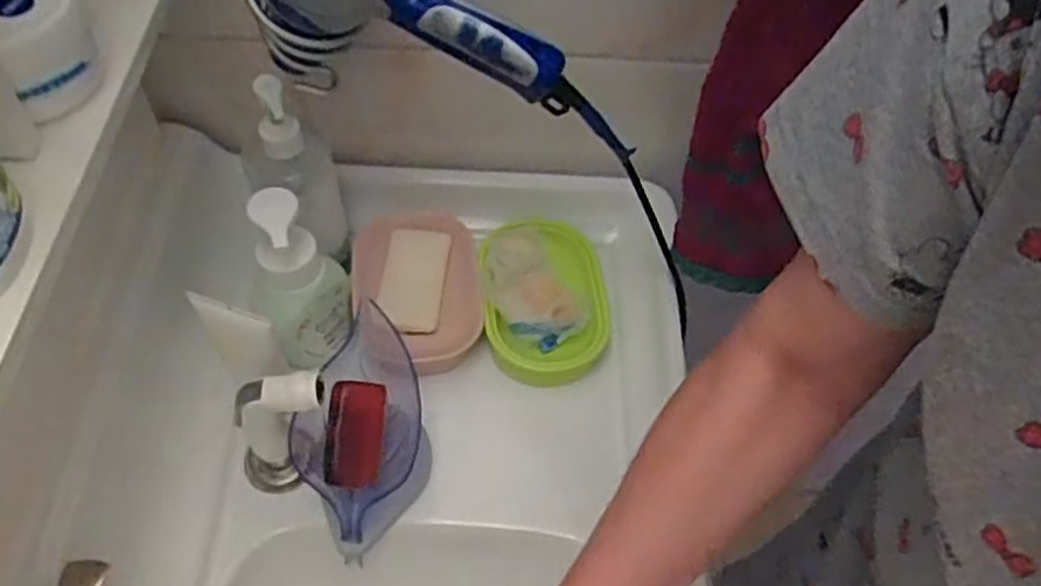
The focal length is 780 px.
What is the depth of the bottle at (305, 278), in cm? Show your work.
Endpoints: (250, 195), (337, 352)
True size ≈ 13.7 cm
Size in the image = √((337 − 250)² + (352 − 195)²) = 179 px
Depth = focal length × true size ÷ size in the image = 780 × 13.7 ÷ 179 = 59.7 cm
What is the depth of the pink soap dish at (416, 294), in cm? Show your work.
Endpoints: (424, 212), (423, 375)
True size ≈ 14.0 cm
Size in the image = √((424 − 423)² + (375 − 212)²) = 163 px
Depth = focal length × true size ÷ size in the image = 780 × 14.0 ÷ 163 = 67.0 cm
